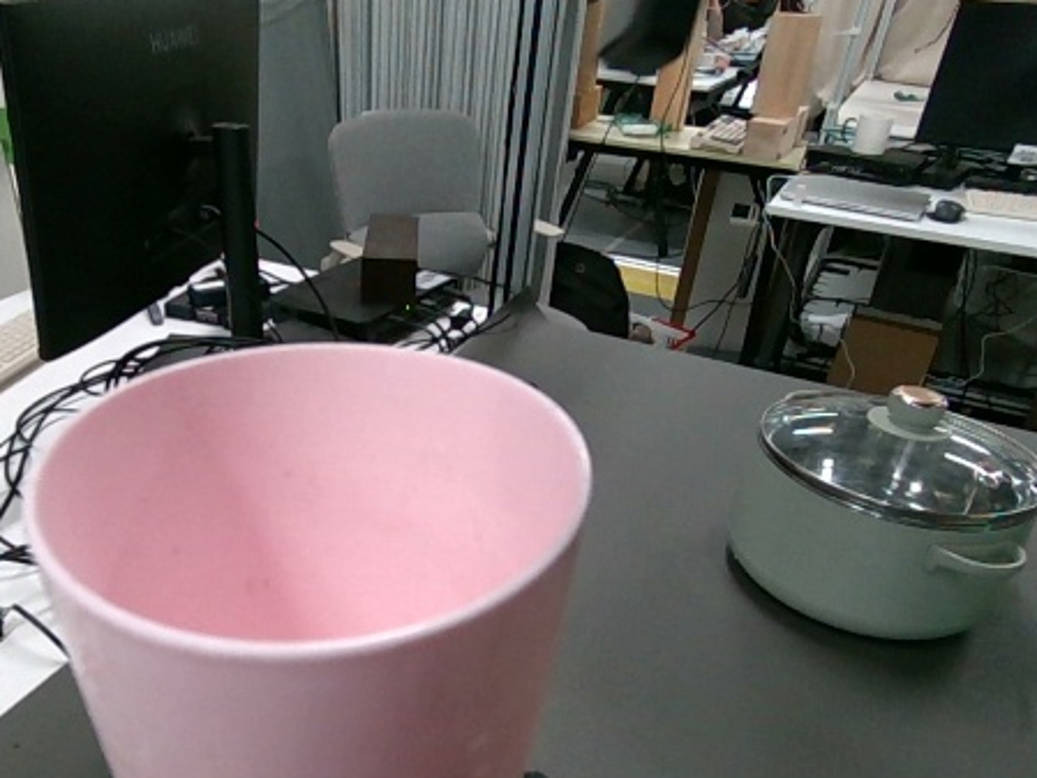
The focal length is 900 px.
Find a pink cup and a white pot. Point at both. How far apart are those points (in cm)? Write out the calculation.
Pink cup: at (303, 548), depth ≈ 15.1 cm
White pot: at (848, 529), depth ≈ 73.6 cm
Difference in the image plane ≈ 39.3 cm
Depth difference = 73.6 - 15.1 = 58.5 cm
Distance = √(difference in the image plane² + depth difference²) = √(39.3² + 58.5²) = 70.5 cm
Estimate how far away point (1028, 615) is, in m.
0.829
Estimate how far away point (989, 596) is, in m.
0.747
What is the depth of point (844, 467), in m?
0.753
